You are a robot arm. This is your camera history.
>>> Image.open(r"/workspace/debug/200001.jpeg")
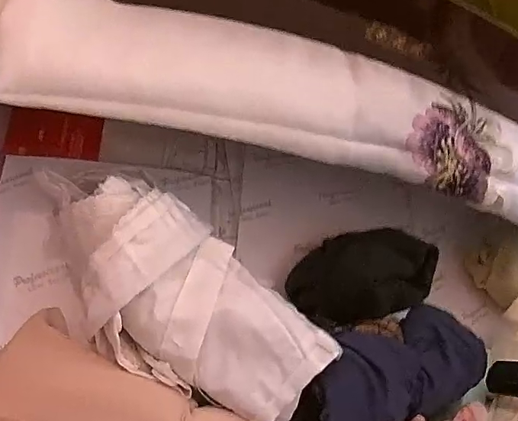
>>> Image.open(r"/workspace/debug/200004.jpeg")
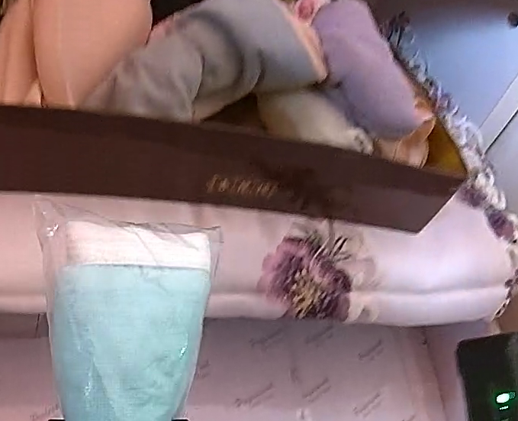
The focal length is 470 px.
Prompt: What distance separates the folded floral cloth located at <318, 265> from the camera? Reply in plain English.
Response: The camera is 24.2 centimetres from the folded floral cloth located at <318, 265>.

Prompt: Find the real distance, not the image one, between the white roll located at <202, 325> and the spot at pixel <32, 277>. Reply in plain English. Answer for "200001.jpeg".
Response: I get 11.7 centimetres.

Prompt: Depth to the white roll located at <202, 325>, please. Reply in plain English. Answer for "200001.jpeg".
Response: Looks like 21.3 centimetres.

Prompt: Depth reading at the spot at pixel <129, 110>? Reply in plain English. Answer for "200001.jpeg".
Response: 20.8 centimetres or so.

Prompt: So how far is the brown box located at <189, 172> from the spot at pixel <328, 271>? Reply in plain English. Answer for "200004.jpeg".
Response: They're about 9.1 centimetres apart.

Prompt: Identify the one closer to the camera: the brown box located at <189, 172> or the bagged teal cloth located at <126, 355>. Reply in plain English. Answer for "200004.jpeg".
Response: The bagged teal cloth is nearer.

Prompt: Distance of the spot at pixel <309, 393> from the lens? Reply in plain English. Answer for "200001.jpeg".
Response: 21.1 centimetres or so.

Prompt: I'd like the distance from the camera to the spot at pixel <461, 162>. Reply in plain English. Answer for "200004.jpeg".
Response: The depth is 26.5 centimetres.

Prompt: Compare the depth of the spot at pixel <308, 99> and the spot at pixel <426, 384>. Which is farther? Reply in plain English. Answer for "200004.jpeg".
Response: The farther one is the spot at pixel <426, 384>.

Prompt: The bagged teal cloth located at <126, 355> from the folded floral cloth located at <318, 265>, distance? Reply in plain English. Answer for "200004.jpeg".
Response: Roughly 15.8 centimetres.

